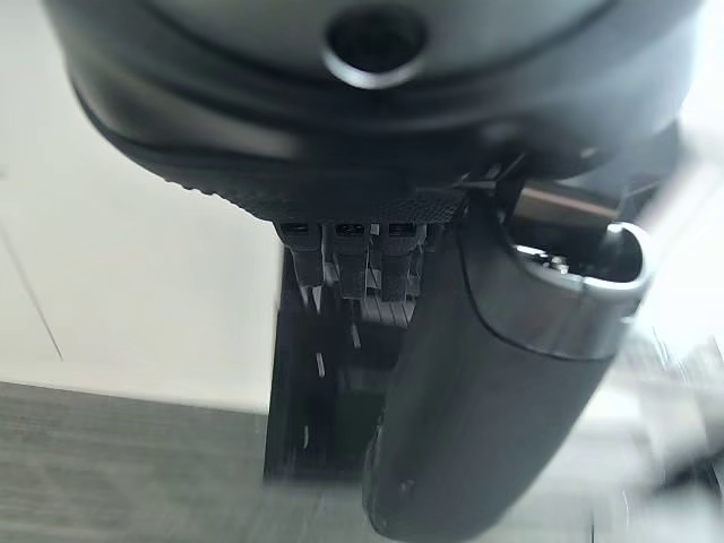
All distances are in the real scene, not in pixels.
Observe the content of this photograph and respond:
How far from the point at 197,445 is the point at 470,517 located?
0.796m

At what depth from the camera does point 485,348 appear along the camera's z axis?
0.211ft

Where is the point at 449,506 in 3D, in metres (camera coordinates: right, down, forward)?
(0.018, 0.058, 0.091)

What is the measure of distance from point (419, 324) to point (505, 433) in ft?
0.096

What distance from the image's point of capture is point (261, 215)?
84mm

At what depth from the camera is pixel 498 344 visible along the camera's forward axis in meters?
0.063

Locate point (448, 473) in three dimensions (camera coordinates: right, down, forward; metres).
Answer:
(0.016, 0.046, 0.084)

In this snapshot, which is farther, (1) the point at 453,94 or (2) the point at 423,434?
(2) the point at 423,434

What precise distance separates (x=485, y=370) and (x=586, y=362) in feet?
0.058

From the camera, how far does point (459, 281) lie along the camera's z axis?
6.4cm

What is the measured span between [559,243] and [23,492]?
36.95 inches

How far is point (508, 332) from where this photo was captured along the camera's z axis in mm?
61

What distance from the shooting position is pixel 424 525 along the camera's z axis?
0.098 metres

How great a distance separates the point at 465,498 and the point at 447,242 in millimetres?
66

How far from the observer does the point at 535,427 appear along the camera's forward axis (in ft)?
0.235

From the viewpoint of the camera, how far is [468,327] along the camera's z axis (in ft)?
0.212

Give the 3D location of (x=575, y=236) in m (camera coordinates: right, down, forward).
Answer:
(0.035, -0.009, 0.062)

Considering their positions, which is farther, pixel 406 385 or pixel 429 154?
pixel 406 385

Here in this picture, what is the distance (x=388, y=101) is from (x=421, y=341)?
0.049m

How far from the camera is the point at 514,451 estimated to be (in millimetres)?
76

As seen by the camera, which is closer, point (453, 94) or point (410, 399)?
point (453, 94)
